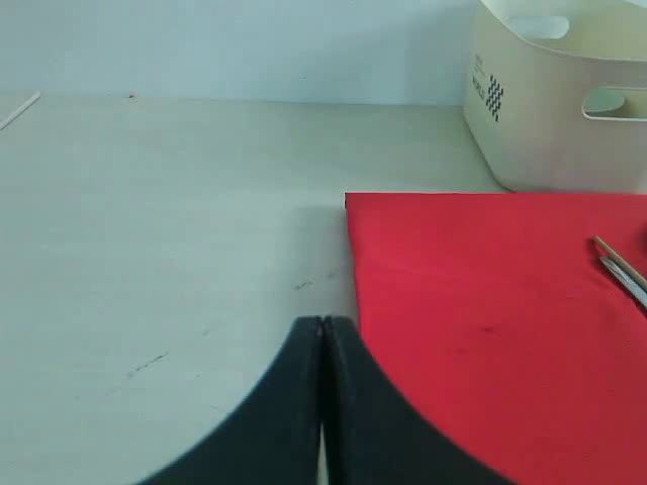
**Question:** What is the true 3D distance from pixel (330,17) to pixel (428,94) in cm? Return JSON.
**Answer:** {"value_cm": 16.4}

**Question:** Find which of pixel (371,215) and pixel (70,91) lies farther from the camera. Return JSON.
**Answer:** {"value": "pixel (70,91)"}

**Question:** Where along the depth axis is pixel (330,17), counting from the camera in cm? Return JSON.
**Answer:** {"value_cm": 61.2}

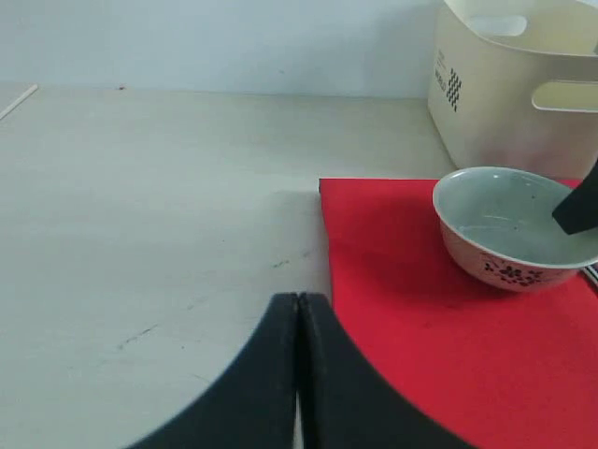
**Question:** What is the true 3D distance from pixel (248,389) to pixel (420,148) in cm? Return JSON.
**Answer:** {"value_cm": 51.6}

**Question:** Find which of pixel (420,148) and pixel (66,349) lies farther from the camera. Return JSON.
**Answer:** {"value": "pixel (420,148)"}

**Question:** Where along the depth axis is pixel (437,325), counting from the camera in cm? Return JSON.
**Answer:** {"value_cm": 32.2}

